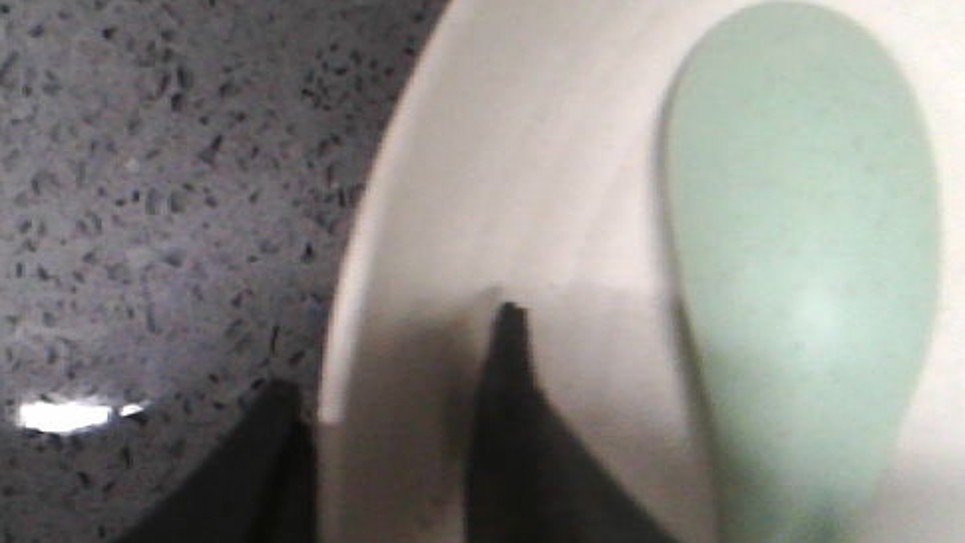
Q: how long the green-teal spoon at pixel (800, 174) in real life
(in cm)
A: 7.3
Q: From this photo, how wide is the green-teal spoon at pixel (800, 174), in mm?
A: 35
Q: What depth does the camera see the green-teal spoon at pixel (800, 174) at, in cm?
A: 13.6
